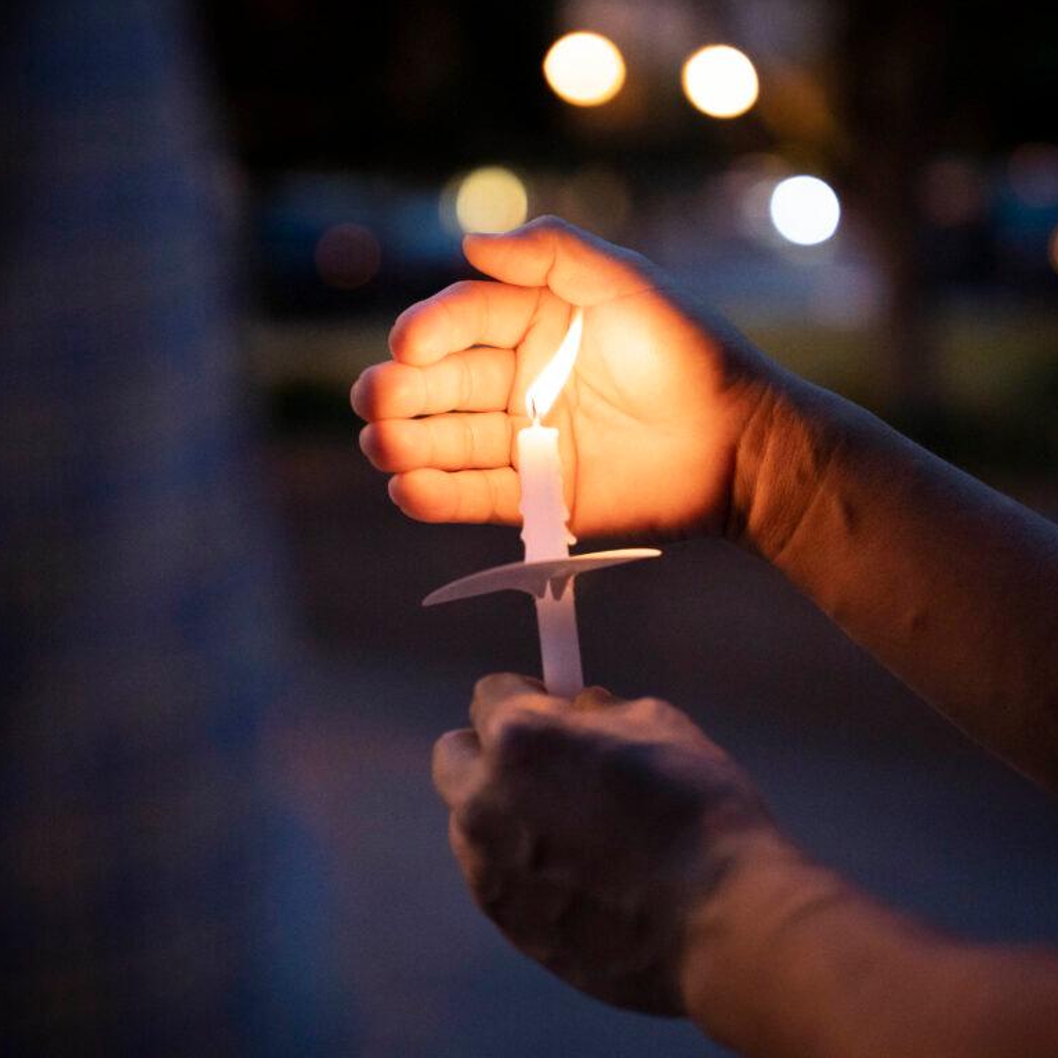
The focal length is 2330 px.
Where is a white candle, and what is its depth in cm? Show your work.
Location: (551, 518)
Endpoints: (555, 694), (579, 310)
Apparent span = sqrt((579 - 555)^2 + (694 - 310)^2) = 385 px
Actual span ≈ 16.0 cm
Depth = focal length * actual span / apparent span = 2330 * 16.0 / 385 = 96.8 cm
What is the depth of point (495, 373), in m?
1.12
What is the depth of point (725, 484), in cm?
113.6
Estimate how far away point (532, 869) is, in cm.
92.2
